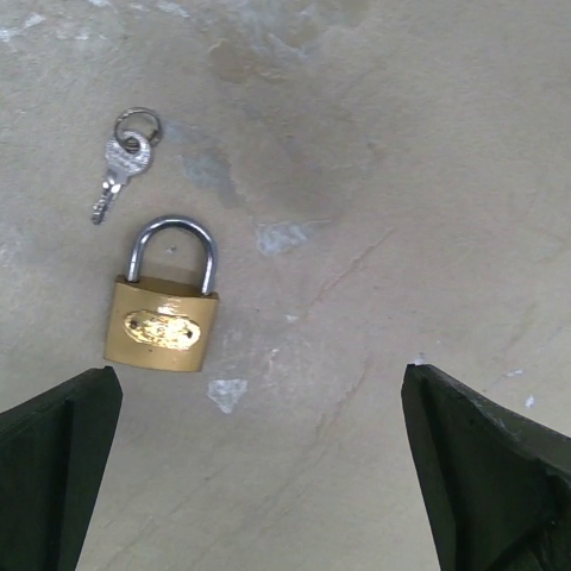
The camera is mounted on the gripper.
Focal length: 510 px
L/R of the brass padlock w.r.t. gripper = left
the key located at column 129, row 161 offset from the gripper tips along pointing direction = 66 millimetres
end effector lateral offset to the key located at column 129, row 161 = 46 millimetres to the left
jaw tips to the brass padlock forward along the gripper's pointing direction = 36 millimetres
